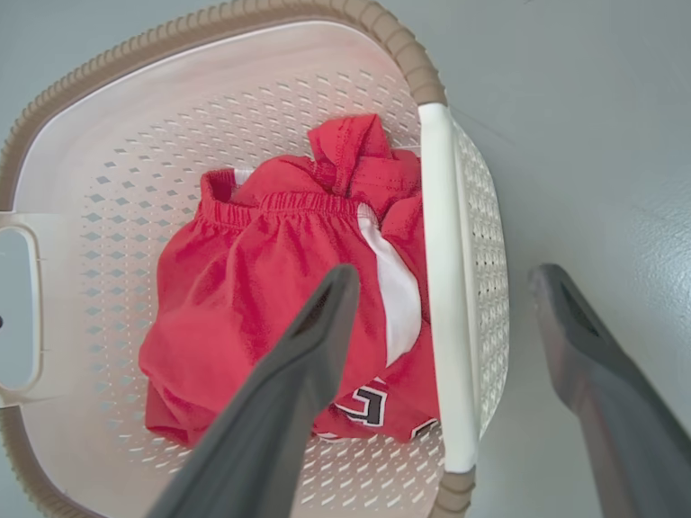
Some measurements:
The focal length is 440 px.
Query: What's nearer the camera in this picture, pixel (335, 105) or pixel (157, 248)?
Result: pixel (335, 105)
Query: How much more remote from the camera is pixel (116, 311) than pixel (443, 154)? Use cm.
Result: 20.3
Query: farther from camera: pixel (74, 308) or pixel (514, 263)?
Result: pixel (74, 308)
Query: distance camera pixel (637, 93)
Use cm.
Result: 21.6
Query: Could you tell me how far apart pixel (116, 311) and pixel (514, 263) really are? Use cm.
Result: 26.2
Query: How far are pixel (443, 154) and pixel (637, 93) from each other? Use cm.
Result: 17.5
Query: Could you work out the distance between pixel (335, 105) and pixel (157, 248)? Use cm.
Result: 17.1
